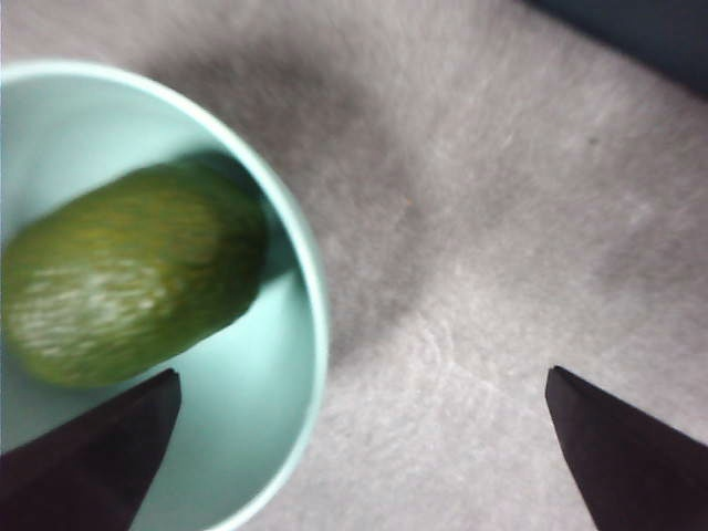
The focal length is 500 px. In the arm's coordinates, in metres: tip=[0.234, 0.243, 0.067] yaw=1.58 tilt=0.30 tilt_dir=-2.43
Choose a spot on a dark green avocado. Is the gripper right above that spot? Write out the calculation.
Dark green avocado: at (133, 287)
Spot straight below the gripper: (391, 332)
Offset right in the picture: about -0.056 m
Offset up in the picture: about 0.024 m
Picture right, in the arm's axes = (cos(yaw), sin(yaw)) = (cos(1.58), sin(1.58)) = (-0.009, 1.000)
Picture up, in the arm's axes = (-sin(yaw), cos(yaw)) = (-1.000, -0.009)
Move = offset right * picture right + offset up * picture up = -0.056 * (-0.009, 1.000) + 0.024 * (-1.000, -0.009) = (-0.023, -0.056) m
New position = tip + move = (0.234, 0.243) + (-0.023, -0.056) = (0.211, 0.187) m
Distance to move = sqrt((-0.023)^2 + (-0.056)^2) = 0.061 m
Lined up (within 0.02 m)? 0.061 >= 0.02, so no
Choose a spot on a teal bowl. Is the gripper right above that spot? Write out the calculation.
Teal bowl: at (312, 300)
Spot straight below the gripper: (391, 332)
Offset right in the picture: about -0.011 m
Offset up in the picture: about 0.023 m
Picture right, in the arm's axes = (cos(yaw), sin(yaw)) = (cos(1.58), sin(1.58)) = (-0.009, 1.000)
Picture up, in the arm's axes = (-sin(yaw), cos(yaw)) = (-1.000, -0.009)
Move = offset right * picture right + offset up * picture up = -0.011 * (-0.009, 1.000) + 0.023 * (-1.000, -0.009) = (-0.023, -0.011) m
New position = tip + move = (0.234, 0.243) + (-0.023, -0.011) = (0.211, 0.232) m
Distance to move = sqrt((-0.023)^2 + (-0.011)^2) = 0.025 m
Lined up (within 0.02 m)? 0.025 >= 0.02, so no
